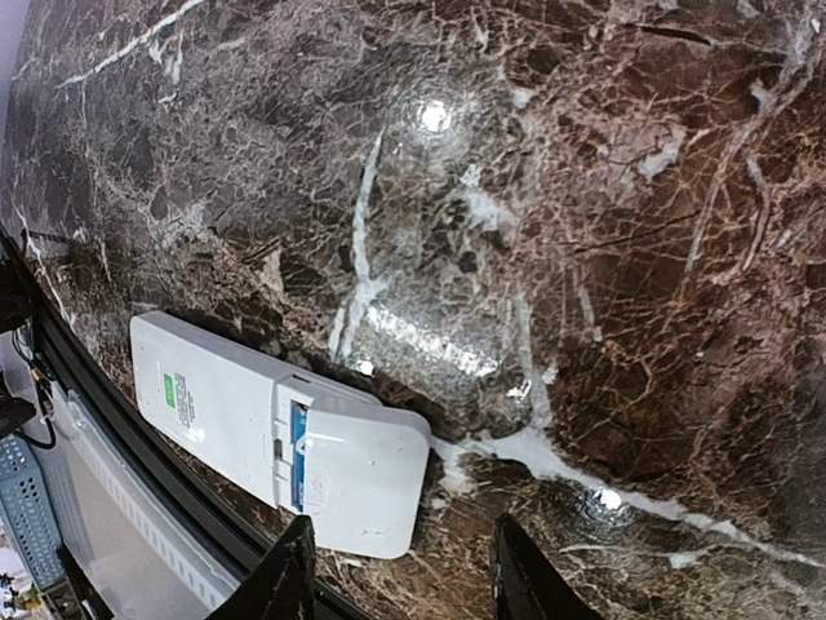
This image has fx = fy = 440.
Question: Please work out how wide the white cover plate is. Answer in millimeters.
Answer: 35

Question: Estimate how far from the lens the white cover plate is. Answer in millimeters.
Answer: 123

